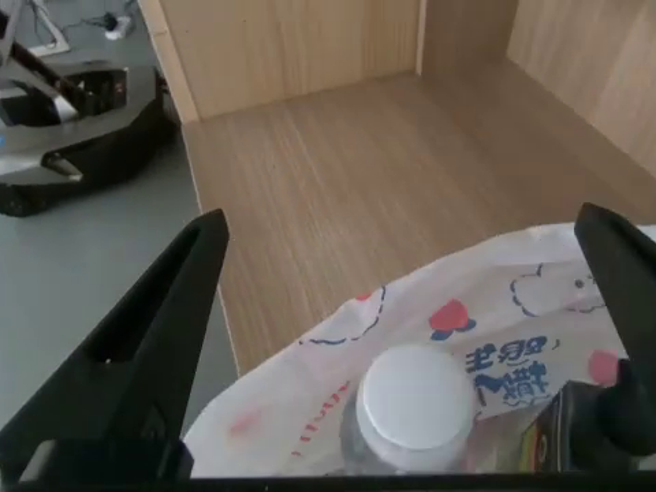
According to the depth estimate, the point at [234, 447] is 23.4 cm from the camera.
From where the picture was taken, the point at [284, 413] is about 25.0 cm away.
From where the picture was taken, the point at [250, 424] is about 24.1 cm away.
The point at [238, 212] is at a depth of 41.8 cm.
